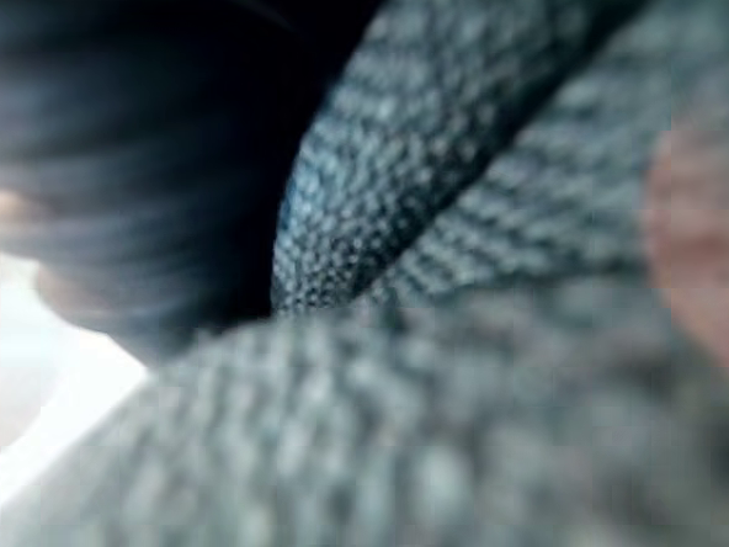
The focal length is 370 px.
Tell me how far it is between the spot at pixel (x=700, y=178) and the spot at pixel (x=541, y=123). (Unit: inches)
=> About 0.9 in.
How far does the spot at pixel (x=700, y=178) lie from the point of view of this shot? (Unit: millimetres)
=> About 48 mm.
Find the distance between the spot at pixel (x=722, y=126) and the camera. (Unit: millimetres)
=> About 46 mm.
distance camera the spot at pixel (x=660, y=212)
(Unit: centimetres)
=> About 5.1 cm.
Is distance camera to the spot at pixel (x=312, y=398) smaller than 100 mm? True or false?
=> True.
